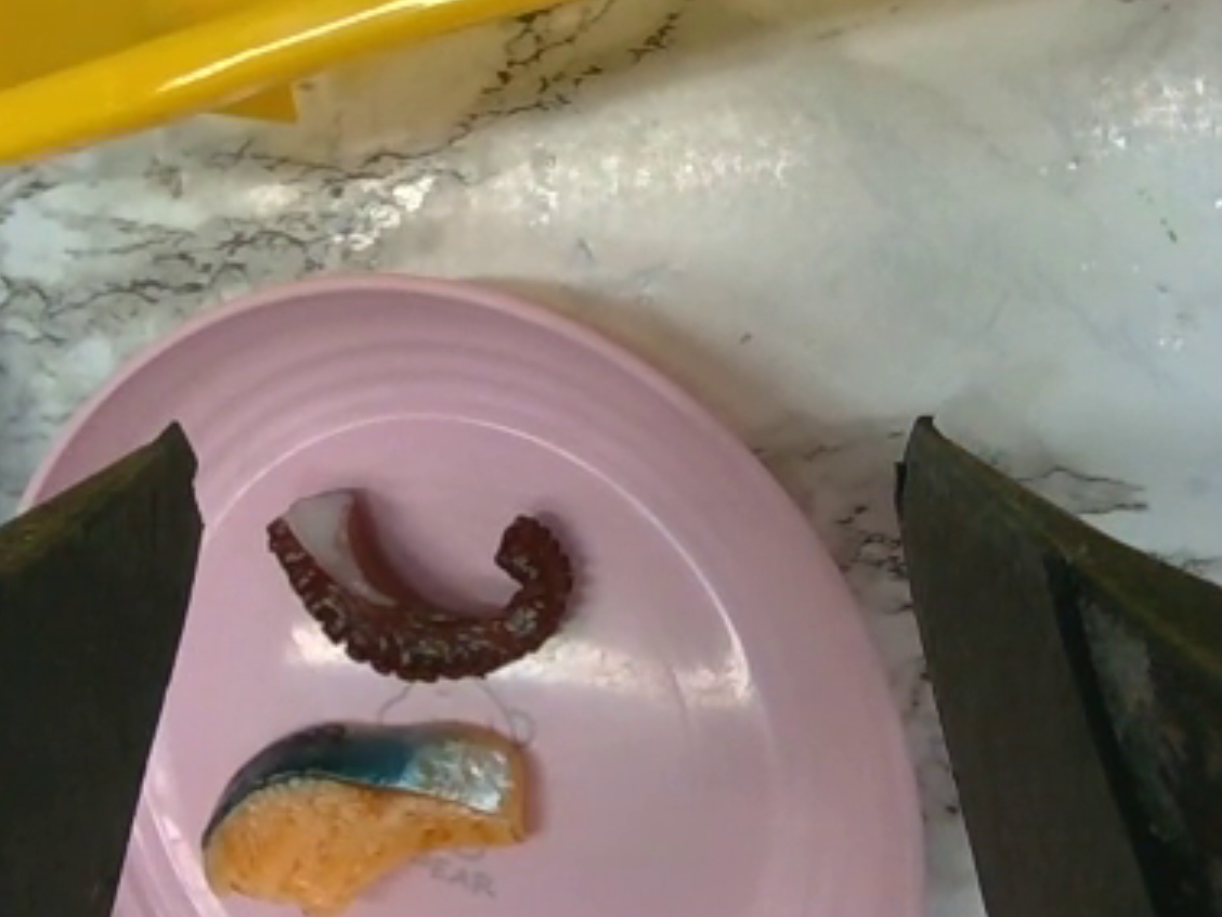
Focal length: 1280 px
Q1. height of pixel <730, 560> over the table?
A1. 0.000 metres

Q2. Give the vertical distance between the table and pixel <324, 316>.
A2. 0.022 metres

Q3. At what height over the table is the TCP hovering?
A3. 0.100 metres

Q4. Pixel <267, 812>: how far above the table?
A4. 0.015 metres

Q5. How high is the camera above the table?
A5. 0.237 metres

